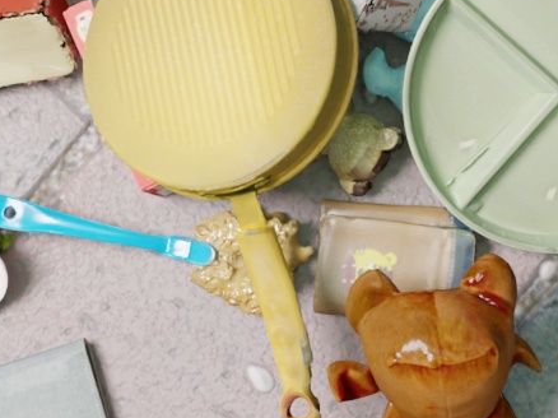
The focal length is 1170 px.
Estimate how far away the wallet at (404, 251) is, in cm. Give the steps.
Edges: (316, 258), (475, 257)
Actual size ≈ 11.8 cm
Apparent size = √((475 - 316)² + (258 - 257)²) = 159 px
Depth = focal length × actual size / apparent size = 1170 × 11.8 / 159 = 86.8 cm
